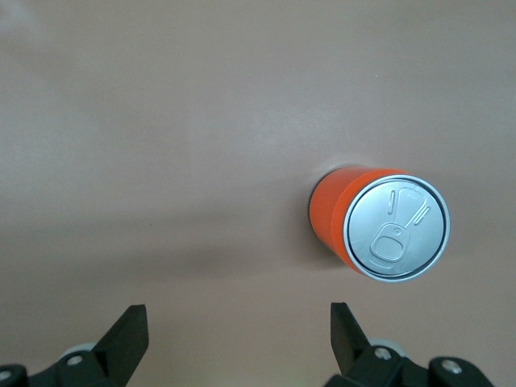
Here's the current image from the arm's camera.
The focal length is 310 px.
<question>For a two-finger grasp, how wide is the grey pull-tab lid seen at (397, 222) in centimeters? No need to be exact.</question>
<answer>16 cm</answer>
